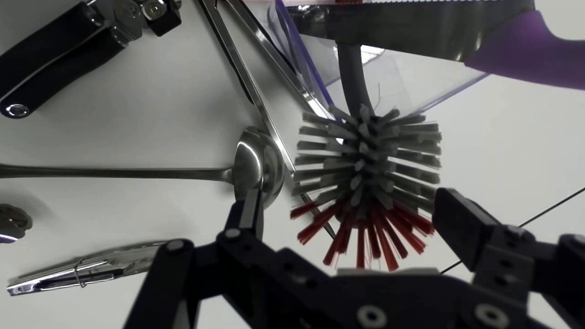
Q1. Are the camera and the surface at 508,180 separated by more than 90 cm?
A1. no

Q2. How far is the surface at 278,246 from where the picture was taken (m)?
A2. 0.394 m

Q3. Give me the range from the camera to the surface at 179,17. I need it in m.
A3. 0.272 m

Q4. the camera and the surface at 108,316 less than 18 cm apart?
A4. no

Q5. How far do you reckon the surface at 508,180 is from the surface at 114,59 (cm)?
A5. 47.1 cm

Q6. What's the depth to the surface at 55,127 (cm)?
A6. 31.6 cm

